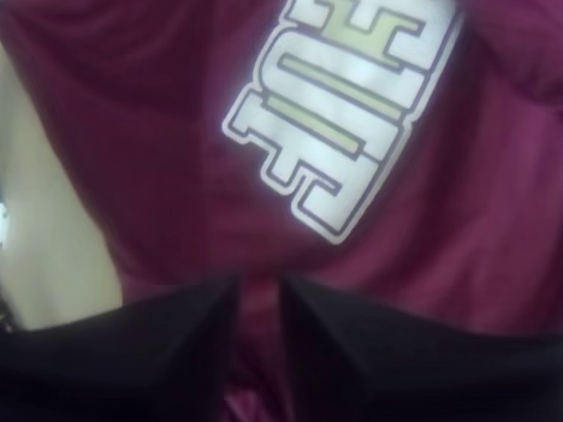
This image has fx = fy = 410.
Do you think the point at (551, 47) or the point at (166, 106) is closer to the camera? The point at (551, 47)
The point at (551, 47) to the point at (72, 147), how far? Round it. 32 centimeters
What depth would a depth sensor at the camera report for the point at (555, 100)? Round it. 11 centimeters
